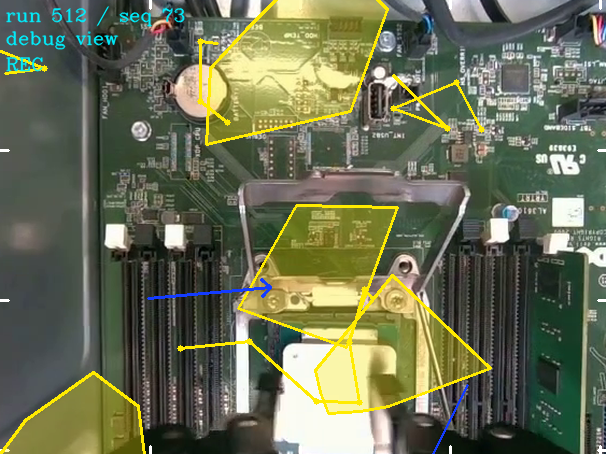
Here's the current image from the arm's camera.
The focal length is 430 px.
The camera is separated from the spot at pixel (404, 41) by 168 mm.
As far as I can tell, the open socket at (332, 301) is 163 mm from the camera.
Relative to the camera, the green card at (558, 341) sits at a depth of 150 mm.
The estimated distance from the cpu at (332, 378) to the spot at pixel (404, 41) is 132 mm.
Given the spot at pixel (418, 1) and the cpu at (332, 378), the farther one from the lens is the spot at pixel (418, 1).
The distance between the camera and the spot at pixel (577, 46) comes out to 170 mm.
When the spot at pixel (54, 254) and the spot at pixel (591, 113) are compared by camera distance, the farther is the spot at pixel (591, 113).
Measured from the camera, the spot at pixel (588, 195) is 171 mm away.
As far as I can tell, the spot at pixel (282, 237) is 168 mm from the camera.
